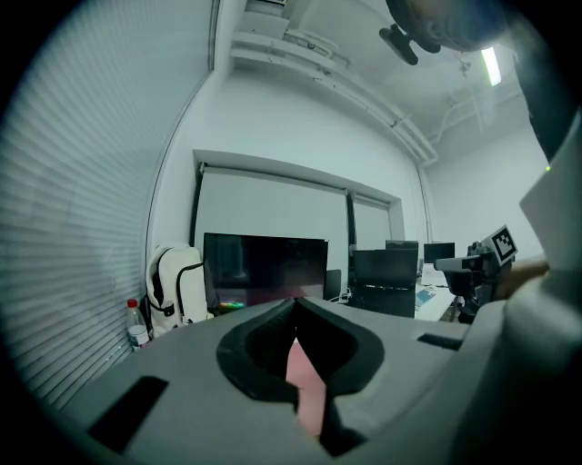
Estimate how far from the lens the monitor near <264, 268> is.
0.626 m

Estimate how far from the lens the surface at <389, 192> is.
1.414 m

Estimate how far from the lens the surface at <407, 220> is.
1.525 m

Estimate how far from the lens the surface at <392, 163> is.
1.569 m

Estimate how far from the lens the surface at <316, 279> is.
0.715 m

